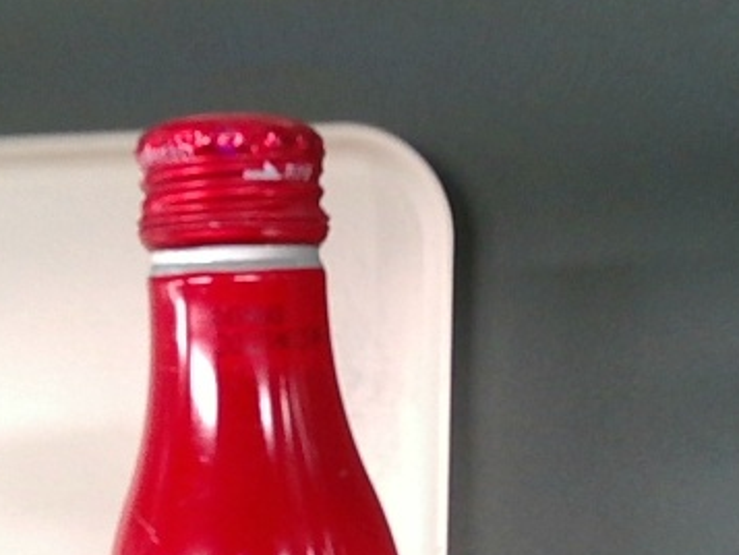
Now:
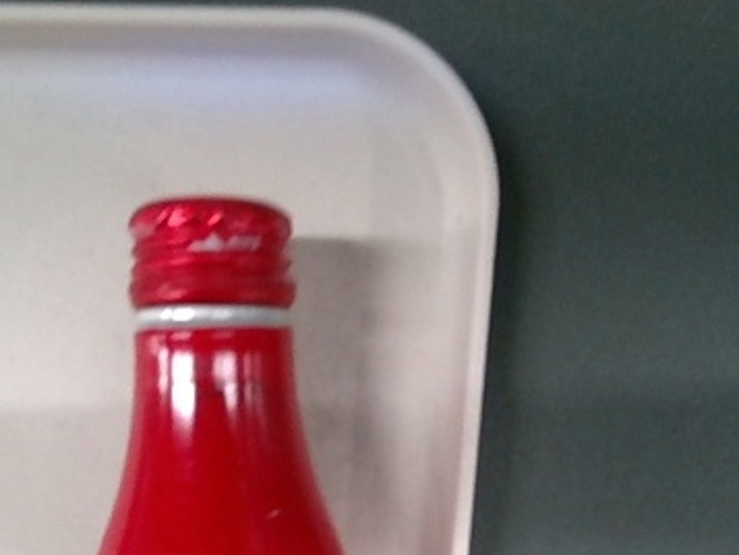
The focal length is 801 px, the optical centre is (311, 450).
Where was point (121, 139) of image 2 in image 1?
hidden
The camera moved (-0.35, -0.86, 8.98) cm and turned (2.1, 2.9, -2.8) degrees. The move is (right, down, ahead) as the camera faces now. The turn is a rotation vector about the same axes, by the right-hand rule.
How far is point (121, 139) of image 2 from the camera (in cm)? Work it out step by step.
In image 1: hidden, so can't triangulate
Depth ≈ 17.7 cm
